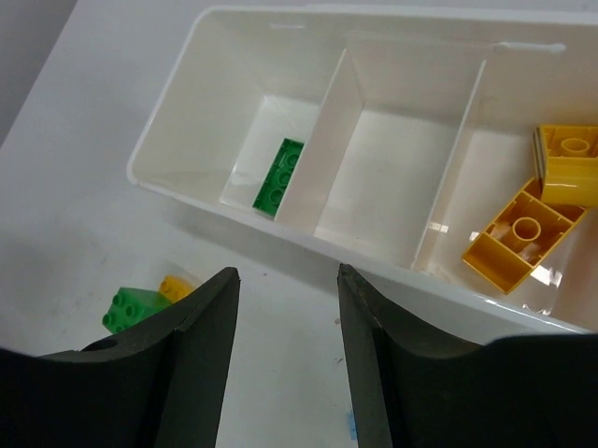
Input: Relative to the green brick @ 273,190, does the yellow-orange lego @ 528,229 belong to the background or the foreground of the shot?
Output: The foreground
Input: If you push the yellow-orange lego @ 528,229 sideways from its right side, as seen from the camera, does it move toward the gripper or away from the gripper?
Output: Toward the gripper
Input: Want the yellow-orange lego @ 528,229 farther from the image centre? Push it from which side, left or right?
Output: Left
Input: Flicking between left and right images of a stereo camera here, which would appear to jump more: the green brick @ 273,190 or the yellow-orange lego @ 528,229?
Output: The yellow-orange lego
